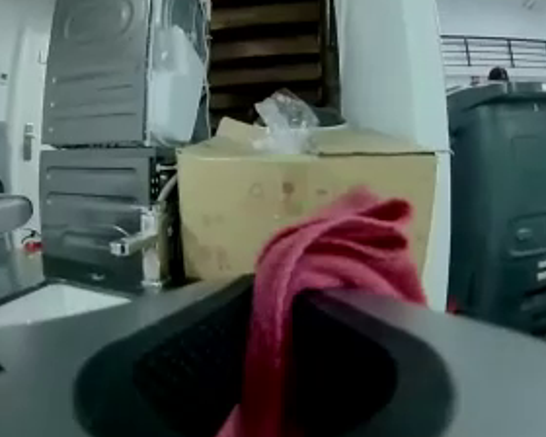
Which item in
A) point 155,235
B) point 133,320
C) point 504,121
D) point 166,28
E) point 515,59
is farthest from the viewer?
point 515,59

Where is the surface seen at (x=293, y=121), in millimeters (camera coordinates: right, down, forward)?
(49, -230, 679)

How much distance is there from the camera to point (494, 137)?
76.7 centimetres

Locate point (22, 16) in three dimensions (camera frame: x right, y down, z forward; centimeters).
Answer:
(-221.9, -157.3, 167.7)

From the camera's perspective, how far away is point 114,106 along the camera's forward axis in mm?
857

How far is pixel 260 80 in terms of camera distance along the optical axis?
2175 millimetres

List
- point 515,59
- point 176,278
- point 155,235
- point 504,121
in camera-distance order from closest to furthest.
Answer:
1. point 155,235
2. point 176,278
3. point 504,121
4. point 515,59

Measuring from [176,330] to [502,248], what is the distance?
104.7 cm

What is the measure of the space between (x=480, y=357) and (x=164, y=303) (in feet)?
0.27

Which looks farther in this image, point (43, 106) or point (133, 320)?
point (43, 106)

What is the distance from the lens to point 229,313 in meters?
0.10

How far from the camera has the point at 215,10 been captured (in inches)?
66.79

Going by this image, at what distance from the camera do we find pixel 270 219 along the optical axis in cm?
57.7

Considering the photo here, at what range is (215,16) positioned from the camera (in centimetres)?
170.9

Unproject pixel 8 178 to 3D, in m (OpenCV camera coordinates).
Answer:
(-2.060, -0.184, 1.862)

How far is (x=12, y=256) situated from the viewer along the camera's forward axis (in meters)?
0.66

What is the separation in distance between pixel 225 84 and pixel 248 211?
1997mm

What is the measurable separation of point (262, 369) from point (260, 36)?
2.27m

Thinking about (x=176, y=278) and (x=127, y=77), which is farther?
(x=127, y=77)

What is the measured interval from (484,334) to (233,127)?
3.329ft

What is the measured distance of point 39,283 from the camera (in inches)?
21.43

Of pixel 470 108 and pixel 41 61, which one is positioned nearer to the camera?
pixel 470 108

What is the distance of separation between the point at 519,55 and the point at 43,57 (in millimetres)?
5510
